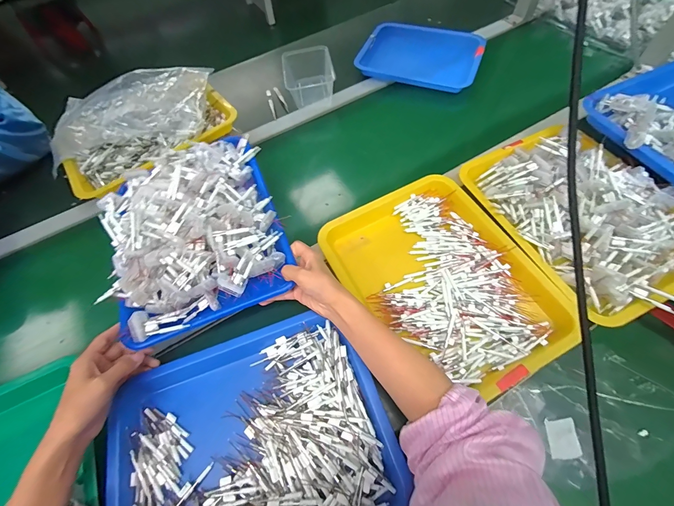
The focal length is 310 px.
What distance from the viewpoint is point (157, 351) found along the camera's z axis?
0.45 m

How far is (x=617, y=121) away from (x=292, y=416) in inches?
26.83

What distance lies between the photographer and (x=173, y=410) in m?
0.42

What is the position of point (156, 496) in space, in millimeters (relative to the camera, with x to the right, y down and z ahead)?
(-213, 286, 361)

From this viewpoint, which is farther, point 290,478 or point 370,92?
point 370,92

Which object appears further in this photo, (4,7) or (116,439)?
(4,7)

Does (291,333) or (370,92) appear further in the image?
(370,92)

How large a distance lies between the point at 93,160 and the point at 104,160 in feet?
0.08

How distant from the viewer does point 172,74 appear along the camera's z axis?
648 millimetres

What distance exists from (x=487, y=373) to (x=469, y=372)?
2.5cm

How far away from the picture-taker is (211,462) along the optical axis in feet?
1.25

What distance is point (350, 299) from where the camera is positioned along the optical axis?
1.282ft

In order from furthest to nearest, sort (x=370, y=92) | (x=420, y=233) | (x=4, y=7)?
(x=4, y=7) → (x=370, y=92) → (x=420, y=233)

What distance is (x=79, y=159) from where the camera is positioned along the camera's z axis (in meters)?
0.60

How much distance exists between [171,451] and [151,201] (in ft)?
1.06

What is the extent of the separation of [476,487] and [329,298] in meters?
0.23

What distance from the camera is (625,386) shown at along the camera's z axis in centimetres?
85.6

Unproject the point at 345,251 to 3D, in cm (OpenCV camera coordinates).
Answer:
(1.5, -0.3, 52.1)

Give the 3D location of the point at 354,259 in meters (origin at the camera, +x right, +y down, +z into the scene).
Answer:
(0.030, 0.011, 0.518)

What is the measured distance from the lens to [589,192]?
1.437 feet

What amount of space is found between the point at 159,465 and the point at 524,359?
0.48 meters

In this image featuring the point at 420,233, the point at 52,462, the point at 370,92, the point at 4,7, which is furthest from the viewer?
the point at 4,7

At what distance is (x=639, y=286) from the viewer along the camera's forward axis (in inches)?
16.09
